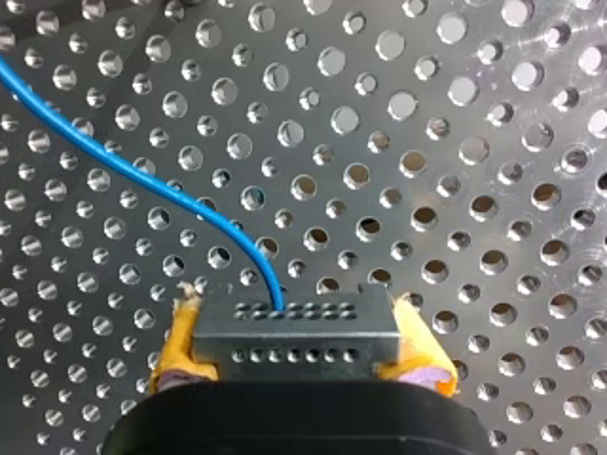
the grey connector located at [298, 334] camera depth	10.7cm.
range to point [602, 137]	18.9cm.
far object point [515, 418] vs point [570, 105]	Point [515, 418].
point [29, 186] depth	23.1cm.
